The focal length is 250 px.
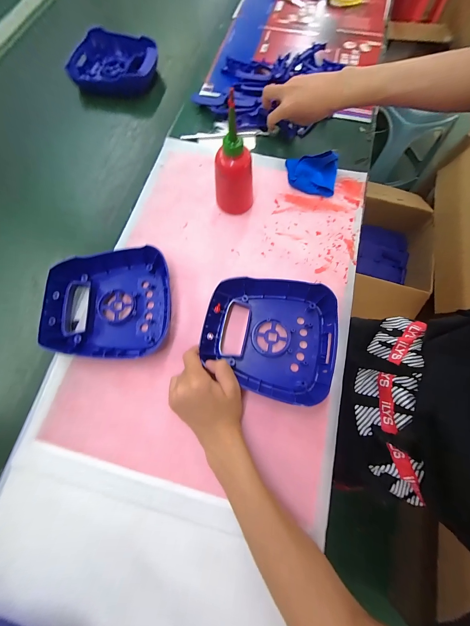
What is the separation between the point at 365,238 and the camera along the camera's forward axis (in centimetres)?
110.4

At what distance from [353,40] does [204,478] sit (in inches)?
39.29

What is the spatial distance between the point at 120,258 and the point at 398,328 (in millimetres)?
499

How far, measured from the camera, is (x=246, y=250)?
1.371ft

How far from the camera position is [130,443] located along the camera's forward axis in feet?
1.06

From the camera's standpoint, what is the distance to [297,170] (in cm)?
46.2

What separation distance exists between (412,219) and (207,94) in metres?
0.94

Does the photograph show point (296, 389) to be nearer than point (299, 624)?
No

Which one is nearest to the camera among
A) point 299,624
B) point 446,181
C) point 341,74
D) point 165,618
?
point 299,624

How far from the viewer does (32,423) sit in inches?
13.44

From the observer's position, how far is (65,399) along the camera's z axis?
34.8 centimetres

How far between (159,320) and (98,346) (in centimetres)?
9.4

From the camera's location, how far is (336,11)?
2.155ft

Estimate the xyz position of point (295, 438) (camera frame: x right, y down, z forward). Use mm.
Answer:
(84, 174, 341)

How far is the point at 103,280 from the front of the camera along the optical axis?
38.8 centimetres

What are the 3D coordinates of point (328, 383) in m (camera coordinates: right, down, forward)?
(0.119, 0.090, 0.314)

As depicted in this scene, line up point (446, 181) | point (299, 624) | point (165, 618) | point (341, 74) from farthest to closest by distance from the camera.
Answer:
point (446, 181)
point (341, 74)
point (165, 618)
point (299, 624)

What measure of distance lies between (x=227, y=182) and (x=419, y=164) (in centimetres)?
152.8

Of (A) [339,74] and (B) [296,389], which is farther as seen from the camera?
(A) [339,74]

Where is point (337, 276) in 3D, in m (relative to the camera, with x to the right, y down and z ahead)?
(0.167, -0.060, 0.398)

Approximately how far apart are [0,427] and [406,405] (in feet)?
1.99

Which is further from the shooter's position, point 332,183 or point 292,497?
point 332,183

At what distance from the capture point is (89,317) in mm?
368
